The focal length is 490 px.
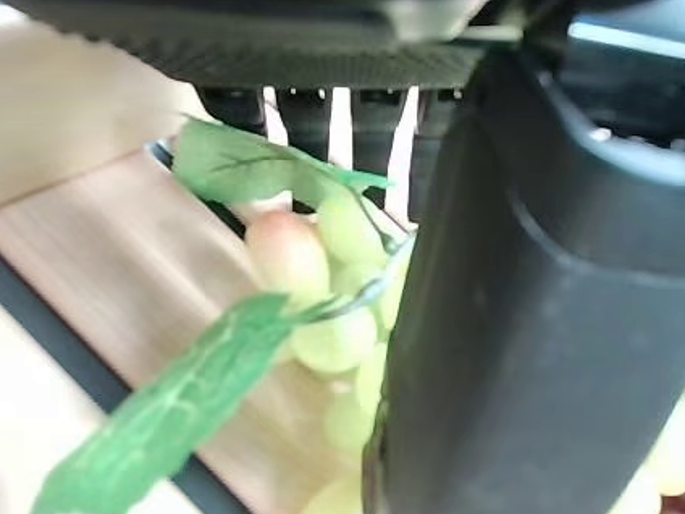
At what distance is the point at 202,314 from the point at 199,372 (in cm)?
3.1

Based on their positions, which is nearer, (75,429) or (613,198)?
(613,198)

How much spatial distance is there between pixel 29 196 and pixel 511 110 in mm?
134

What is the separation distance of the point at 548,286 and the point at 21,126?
0.408 ft

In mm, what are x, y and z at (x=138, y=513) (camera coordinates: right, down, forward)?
(-44, 56, 107)

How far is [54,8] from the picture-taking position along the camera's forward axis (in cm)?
5.1

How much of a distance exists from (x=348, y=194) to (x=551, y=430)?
81 millimetres

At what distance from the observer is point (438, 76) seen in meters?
0.070

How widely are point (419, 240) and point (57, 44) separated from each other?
9.5cm

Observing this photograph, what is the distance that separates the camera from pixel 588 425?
0.053m

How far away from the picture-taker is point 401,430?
0.067 meters

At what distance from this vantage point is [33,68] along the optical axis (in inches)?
4.23

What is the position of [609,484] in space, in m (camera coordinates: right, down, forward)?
(0.031, 0.026, 0.058)

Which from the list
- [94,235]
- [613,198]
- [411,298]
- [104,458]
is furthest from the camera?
[94,235]

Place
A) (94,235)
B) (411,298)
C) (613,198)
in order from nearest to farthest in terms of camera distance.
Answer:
(613,198) → (411,298) → (94,235)

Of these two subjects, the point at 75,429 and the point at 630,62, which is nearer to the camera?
the point at 630,62

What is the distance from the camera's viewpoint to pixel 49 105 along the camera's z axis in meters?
0.119

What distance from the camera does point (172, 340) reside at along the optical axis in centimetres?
12.7

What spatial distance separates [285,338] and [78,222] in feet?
0.224

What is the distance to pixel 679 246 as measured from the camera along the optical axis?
0.142 feet

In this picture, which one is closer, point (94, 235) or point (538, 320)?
point (538, 320)

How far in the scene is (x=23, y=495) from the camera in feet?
0.336

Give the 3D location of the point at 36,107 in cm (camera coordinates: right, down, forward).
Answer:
(-7.3, -3.6, 11.6)
